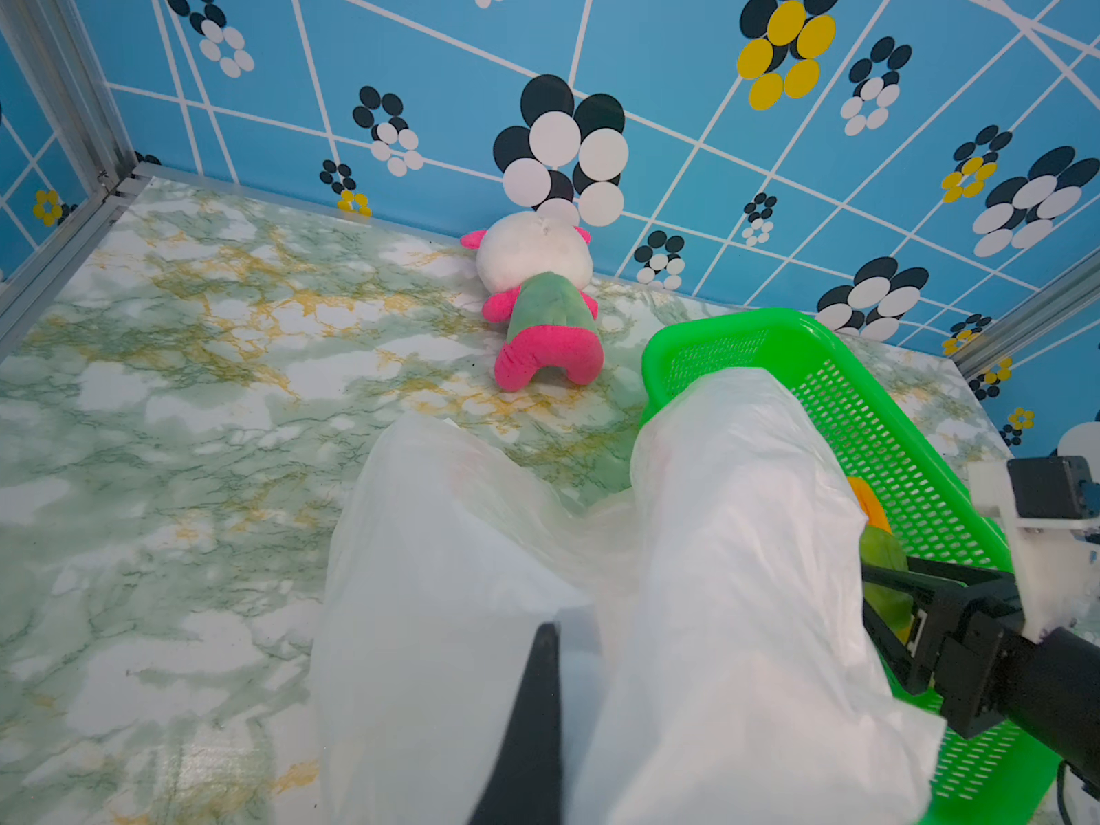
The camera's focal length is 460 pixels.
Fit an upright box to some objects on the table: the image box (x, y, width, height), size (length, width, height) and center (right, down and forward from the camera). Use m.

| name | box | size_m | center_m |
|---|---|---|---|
| pink plush toy | [461, 212, 143, 179] | [0.161, 0.113, 0.084] | [-0.012, -0.099, 0.461] |

